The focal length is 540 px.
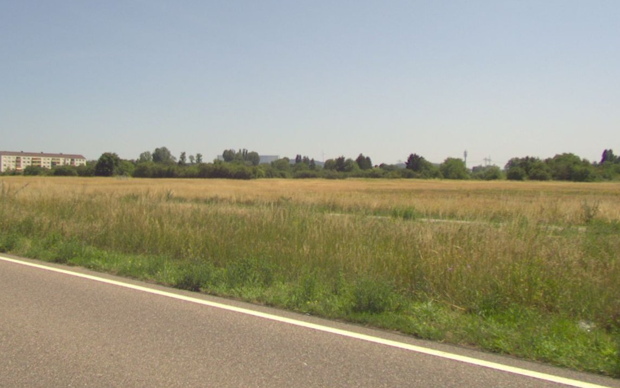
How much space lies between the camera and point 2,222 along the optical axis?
20.2ft

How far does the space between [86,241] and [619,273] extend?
8.44 meters

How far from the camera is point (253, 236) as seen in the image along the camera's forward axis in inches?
350

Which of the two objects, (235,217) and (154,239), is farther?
(235,217)

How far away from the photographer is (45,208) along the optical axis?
1332cm

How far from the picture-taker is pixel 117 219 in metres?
10.6

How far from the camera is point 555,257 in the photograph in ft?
25.3

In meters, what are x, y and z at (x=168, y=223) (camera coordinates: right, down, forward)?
(-2.80, 0.58, 10.47)

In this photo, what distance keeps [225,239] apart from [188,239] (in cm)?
75

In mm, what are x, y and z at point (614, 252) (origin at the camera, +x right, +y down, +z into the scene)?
(4006, 740, 8039)

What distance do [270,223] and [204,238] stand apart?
280cm

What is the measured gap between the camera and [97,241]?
998 centimetres

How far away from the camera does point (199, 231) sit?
29.3 ft

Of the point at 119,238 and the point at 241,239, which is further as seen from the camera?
the point at 119,238

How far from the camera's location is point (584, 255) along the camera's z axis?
6345mm

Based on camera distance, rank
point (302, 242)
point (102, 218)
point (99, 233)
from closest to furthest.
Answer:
point (302, 242) → point (99, 233) → point (102, 218)

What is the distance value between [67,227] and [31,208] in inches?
130

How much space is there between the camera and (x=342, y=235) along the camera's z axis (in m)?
9.76

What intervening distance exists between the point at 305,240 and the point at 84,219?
5035mm

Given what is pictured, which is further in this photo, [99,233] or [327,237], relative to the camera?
[99,233]

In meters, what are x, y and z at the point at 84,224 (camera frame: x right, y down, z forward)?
(-4.43, 0.59, 10.19)

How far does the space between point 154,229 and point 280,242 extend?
7.34 ft

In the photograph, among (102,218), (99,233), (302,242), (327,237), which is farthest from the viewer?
(102,218)
